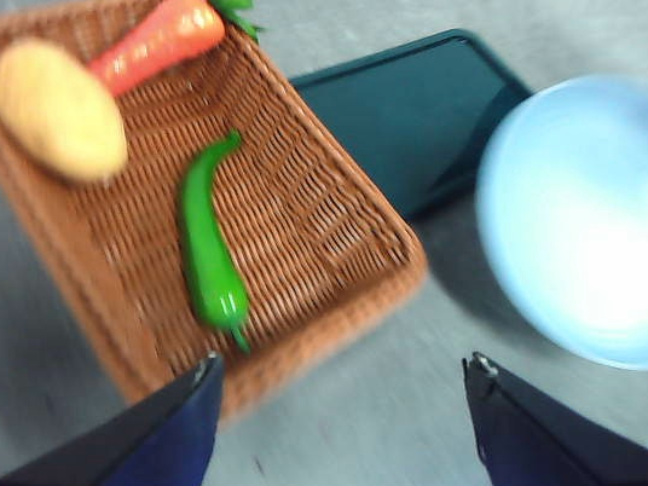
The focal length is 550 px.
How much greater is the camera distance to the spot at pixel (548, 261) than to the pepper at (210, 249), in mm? From the viewpoint, the spot at pixel (548, 261) is farther than the pepper at (210, 249) by approximately 61 mm.
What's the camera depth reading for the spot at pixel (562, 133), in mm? The image puts the spot at pixel (562, 133) at a depth of 414 mm.
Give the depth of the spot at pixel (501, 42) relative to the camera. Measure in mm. The range from the camera to the spot at pixel (501, 42) is 596 mm.
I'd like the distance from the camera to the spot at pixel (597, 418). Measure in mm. The spot at pixel (597, 418) has a depth from the camera of 384 mm.
